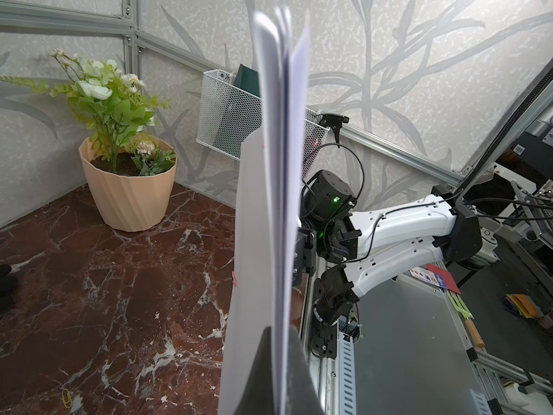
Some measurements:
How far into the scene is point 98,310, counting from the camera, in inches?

18.4 in.

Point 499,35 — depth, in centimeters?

50.8 cm.

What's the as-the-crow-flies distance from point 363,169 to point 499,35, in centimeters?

39.5 cm.

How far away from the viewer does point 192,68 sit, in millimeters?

693 mm.

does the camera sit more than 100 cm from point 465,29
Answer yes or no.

No.

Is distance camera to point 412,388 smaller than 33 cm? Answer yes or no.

No.

